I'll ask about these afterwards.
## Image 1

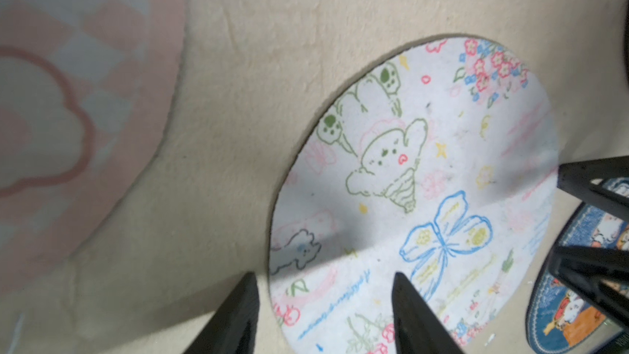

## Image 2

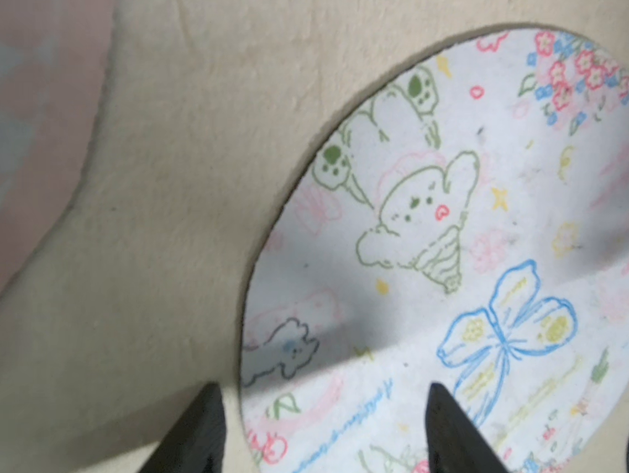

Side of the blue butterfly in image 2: right.
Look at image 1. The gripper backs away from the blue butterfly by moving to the left.
